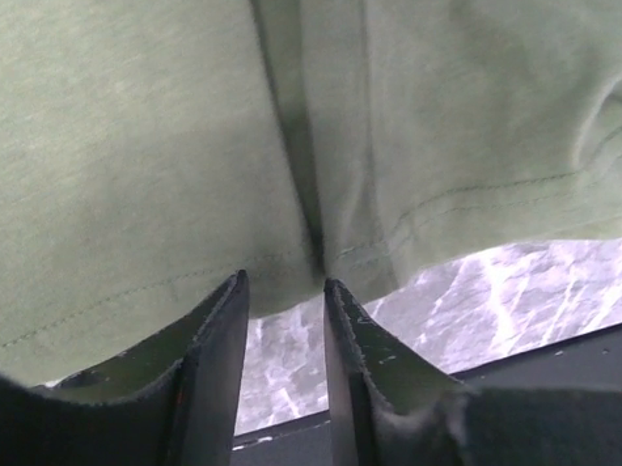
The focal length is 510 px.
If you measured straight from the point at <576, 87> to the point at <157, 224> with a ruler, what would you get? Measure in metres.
About 0.121 m
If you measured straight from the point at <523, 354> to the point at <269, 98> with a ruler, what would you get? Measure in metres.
About 0.159 m
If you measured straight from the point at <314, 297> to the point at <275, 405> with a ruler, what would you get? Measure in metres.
About 0.050 m
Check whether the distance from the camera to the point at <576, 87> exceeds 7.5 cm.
Yes
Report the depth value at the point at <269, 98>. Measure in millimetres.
About 134 mm
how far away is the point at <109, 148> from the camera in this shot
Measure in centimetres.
About 12.7 cm
